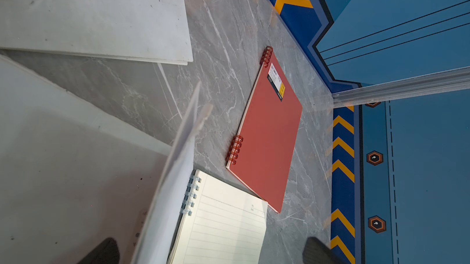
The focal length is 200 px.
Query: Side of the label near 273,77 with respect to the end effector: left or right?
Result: Horizontally, the label near 273,77 is offset from the gripper to the right.
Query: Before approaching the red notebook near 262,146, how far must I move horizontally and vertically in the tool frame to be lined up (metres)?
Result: In the gripper's frame, pointing the fingers straight at the red notebook near 262,146 calls for a shift of 0.093 metres right and 0.088 metres down.
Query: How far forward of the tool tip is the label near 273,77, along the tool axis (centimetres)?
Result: Along the tool axis, the label near 273,77 sits beyond the tool tip by 34.9 centimetres.
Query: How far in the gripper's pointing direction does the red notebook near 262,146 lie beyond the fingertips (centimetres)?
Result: Moving straight along its axis, the tool tip reaches the level of the red notebook near 262,146 after 25.5 centimetres.
